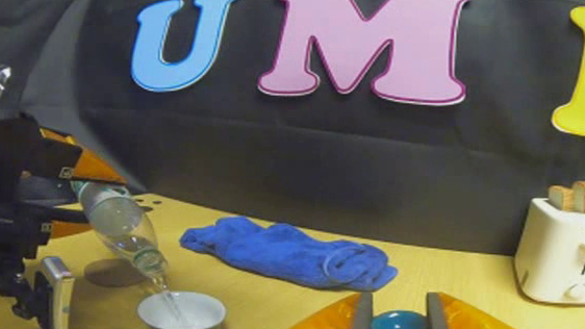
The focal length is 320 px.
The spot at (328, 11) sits 20.8in from the camera.
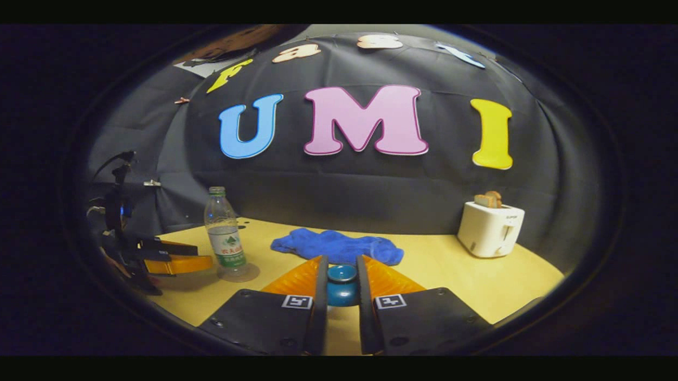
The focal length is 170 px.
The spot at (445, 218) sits 18.6in from the camera.
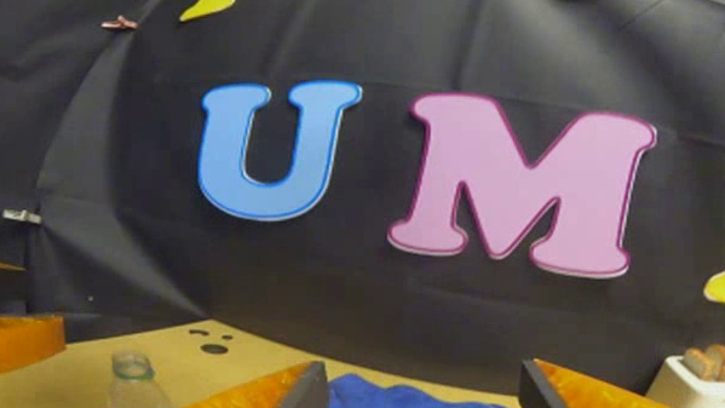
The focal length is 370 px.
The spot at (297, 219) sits 25.8in from the camera.
